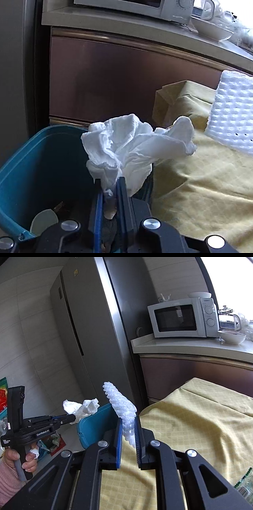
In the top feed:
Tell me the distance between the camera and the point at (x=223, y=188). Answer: 224 mm.
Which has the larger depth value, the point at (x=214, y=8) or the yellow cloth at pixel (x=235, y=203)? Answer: The point at (x=214, y=8).
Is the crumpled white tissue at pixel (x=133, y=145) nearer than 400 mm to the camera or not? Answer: Yes.
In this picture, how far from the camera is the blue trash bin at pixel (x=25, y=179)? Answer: 288 mm.
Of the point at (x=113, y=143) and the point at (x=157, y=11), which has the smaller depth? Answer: The point at (x=113, y=143).
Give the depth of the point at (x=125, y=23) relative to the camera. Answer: 544 mm.
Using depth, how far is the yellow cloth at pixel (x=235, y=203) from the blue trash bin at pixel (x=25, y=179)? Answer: 293 mm.
